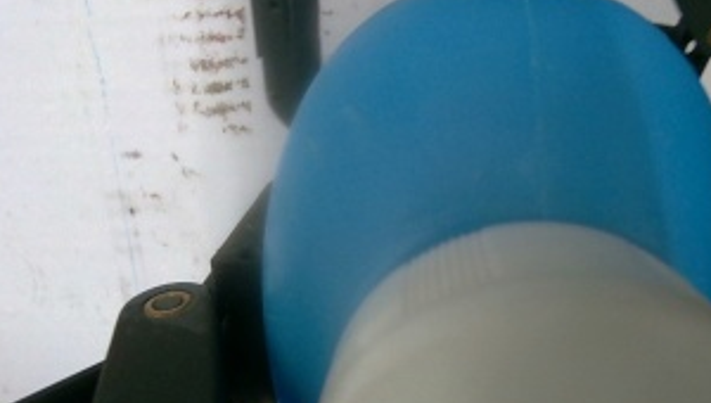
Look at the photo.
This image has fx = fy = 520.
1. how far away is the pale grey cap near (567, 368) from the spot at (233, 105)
237 millimeters
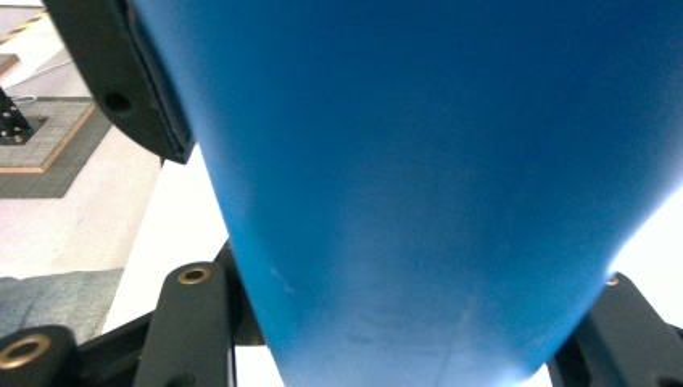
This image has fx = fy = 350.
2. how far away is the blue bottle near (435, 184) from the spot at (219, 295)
52 millimeters
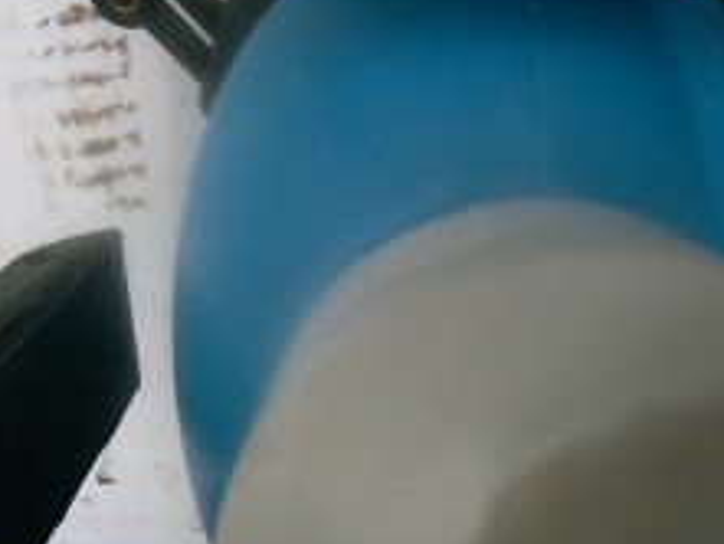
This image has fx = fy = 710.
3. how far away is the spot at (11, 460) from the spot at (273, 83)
52 millimeters
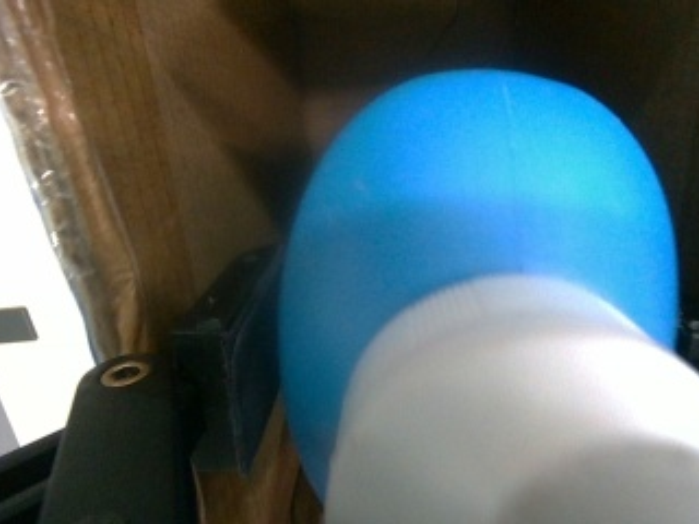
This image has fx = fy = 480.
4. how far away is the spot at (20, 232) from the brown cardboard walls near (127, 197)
233 millimeters
